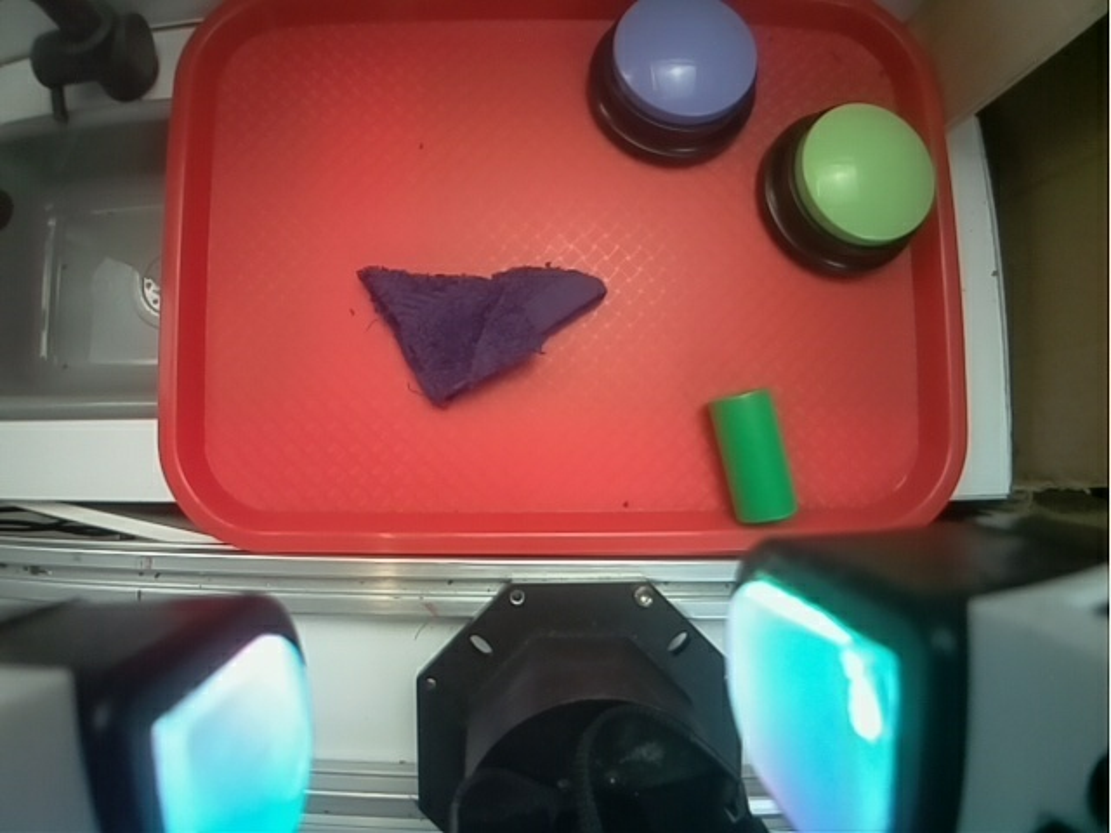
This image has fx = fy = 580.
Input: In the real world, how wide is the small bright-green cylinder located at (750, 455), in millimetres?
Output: I'd estimate 29 millimetres.
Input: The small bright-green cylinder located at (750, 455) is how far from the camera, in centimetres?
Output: It's 26.7 centimetres away.
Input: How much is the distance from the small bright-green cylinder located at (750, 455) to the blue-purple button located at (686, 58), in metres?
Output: Best guess: 0.191 metres.
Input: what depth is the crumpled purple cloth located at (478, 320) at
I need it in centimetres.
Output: Around 26.9 centimetres.
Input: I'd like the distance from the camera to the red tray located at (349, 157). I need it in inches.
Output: Depth: 11.5 inches.
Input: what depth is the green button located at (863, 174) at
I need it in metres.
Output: 0.258 metres from the camera.
